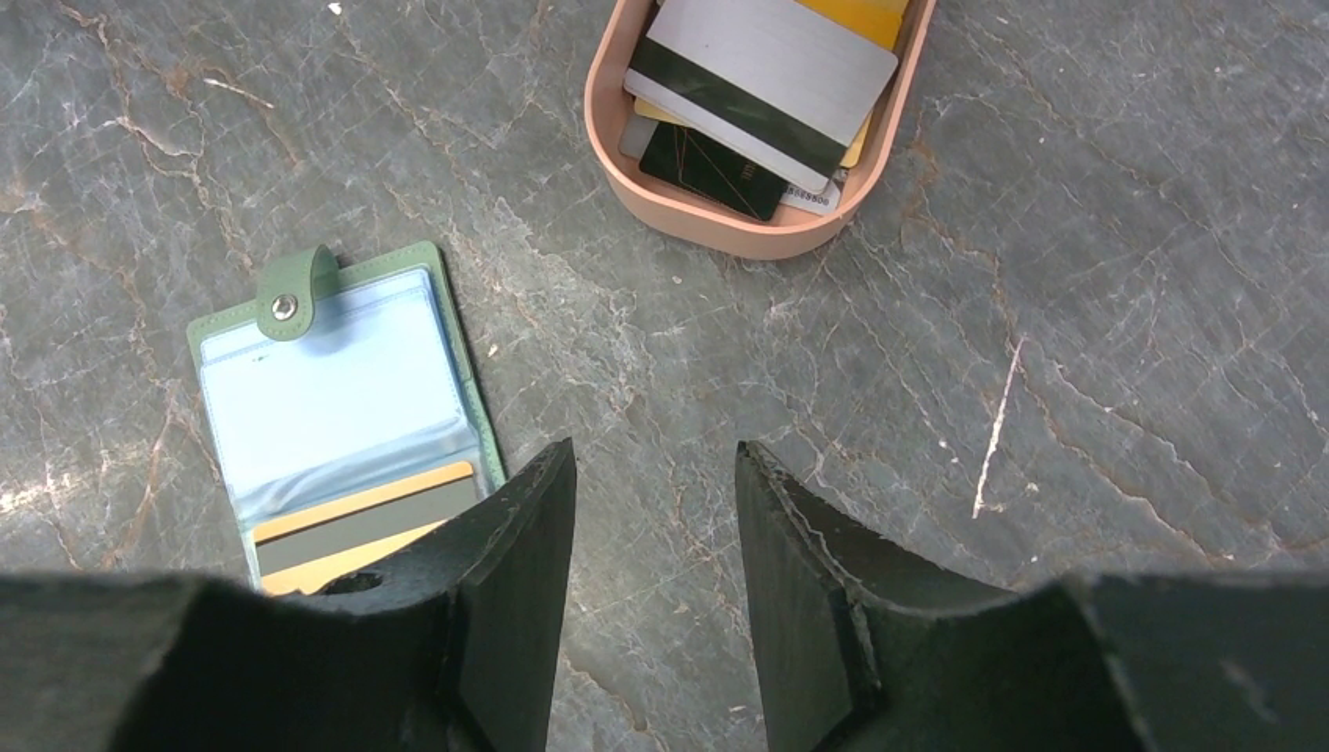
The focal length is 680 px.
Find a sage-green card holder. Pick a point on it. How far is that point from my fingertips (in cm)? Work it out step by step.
Where the fingertips would meet: at (653, 454), depth: about 15.0 cm
Sage-green card holder: at (344, 406), depth: about 25.1 cm
Forward = object depth - fingertip depth = 25.1 - 15.0 = 10.1 cm
Right of the fingertips: about -11.6 cm
Down from the fingertips: about -0.6 cm
Distance = sqrt(forward^2 + right^2 + down^2) = sqrt(10.1^2 + (-11.6)^2 + (-0.6)^2) = 15.4 cm
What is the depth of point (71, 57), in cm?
28.6
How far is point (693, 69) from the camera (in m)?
0.248
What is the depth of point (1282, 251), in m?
0.244
